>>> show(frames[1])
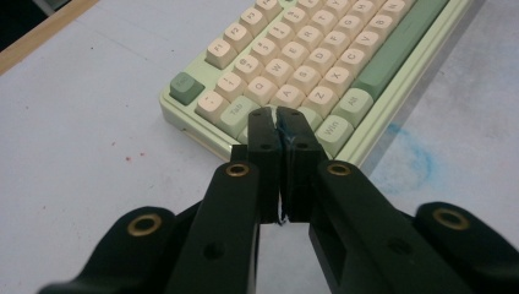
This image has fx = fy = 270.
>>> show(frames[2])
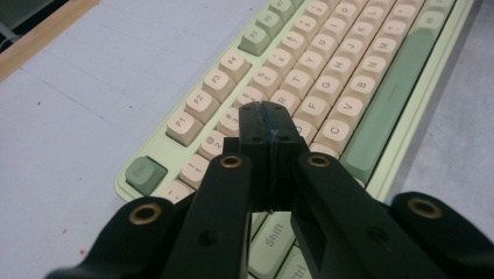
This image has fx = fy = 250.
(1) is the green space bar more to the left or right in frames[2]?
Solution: right
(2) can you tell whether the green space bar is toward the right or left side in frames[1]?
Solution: right
